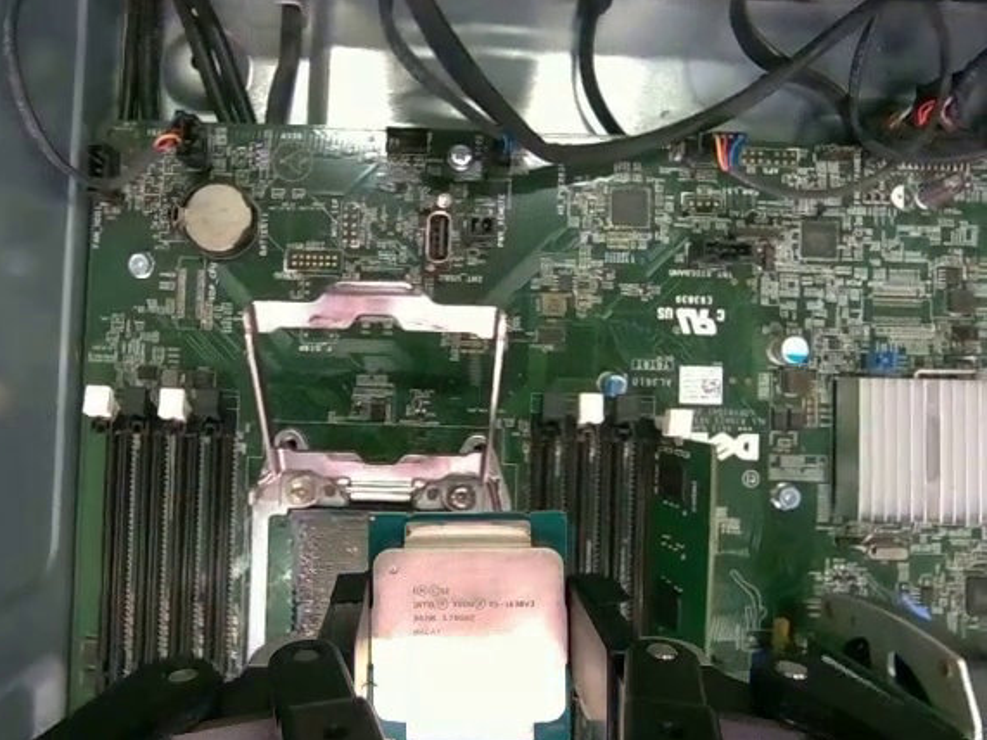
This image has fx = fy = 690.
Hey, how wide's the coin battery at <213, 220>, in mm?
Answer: 23mm
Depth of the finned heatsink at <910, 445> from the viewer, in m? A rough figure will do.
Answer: 0.20m
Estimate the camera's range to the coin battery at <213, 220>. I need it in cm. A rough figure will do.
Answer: 20cm
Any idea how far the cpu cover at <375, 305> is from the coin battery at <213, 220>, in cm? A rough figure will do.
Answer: 5cm
